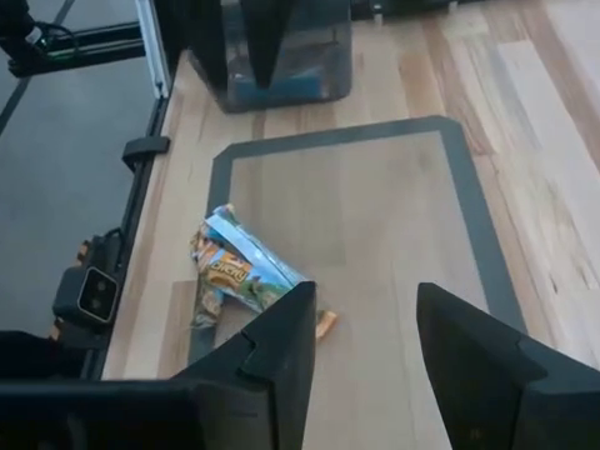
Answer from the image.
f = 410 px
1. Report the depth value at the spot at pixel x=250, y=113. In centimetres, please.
53.9 cm
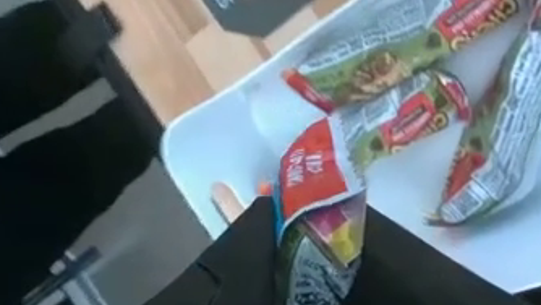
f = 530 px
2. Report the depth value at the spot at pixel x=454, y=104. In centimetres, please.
25.6 cm
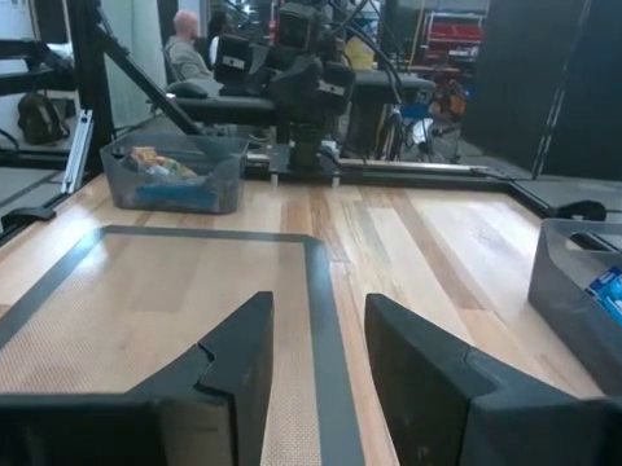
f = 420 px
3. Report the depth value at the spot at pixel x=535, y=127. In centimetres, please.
402.3 cm
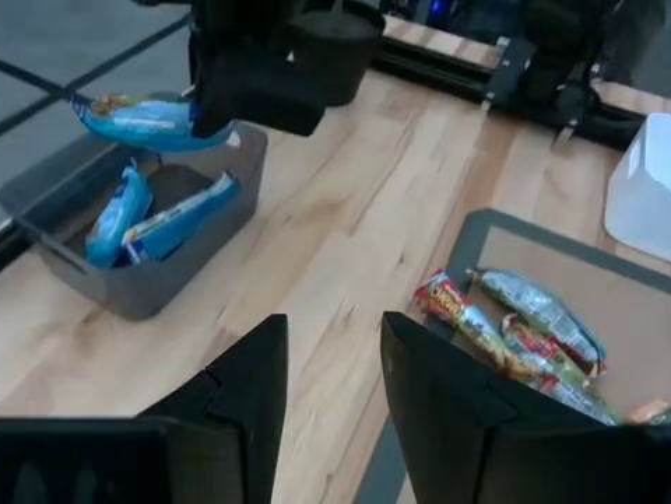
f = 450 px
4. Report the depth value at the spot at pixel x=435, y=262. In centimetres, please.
44.6 cm
